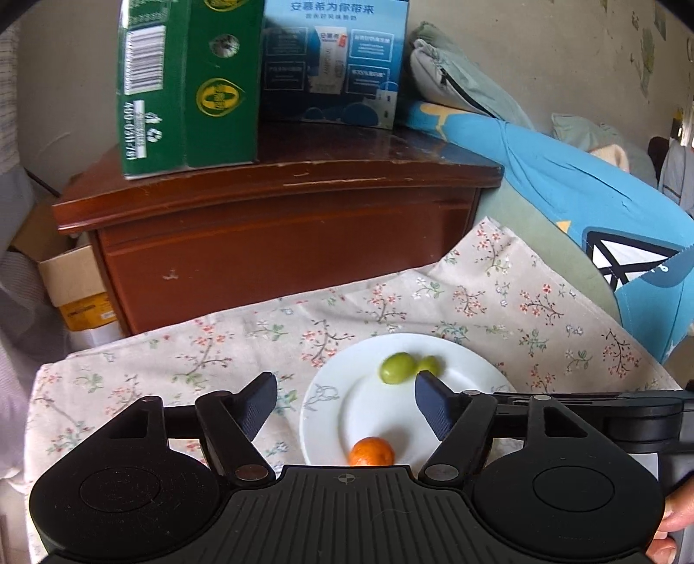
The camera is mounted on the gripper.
> Say the depth of the point at column 355, row 87.
1. 2.167 meters 2. 0.204 meters 3. 0.448 meters 4. 0.985 meters
3
> distance from camera to the point at column 252, row 217?
1. 0.285 meters 2. 0.144 meters
1
> The point at column 167, row 383 farther than the point at column 106, row 214 by?
1. 0.012 meters 2. 0.053 meters 3. 0.020 meters 4. 0.032 meters
2
> what is distance of the point at column 436, row 359 to the camera
1. 0.309 meters 2. 0.639 meters
1
> Compute the depth of the point at column 314, row 23 in camera coordinates.
1. 0.184 meters 2. 0.384 meters 3. 0.804 meters
2
> Would the point at column 400, row 270 be more than 0.81 meters from the camera in this shot?
1. No 2. Yes
1
